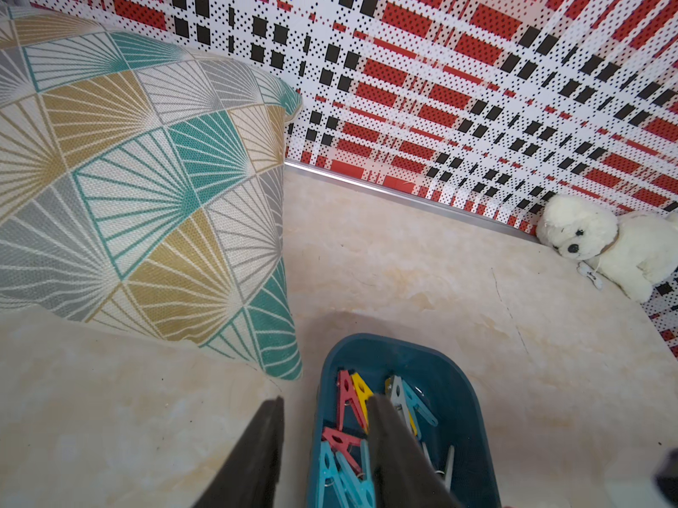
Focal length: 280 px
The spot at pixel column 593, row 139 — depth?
About 53.7 cm from the camera.
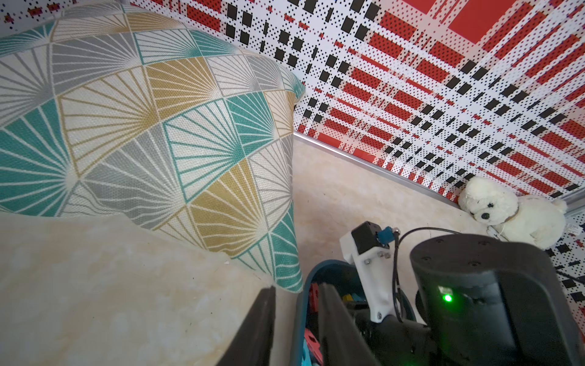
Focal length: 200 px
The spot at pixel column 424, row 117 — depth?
About 51.6 cm from the camera.
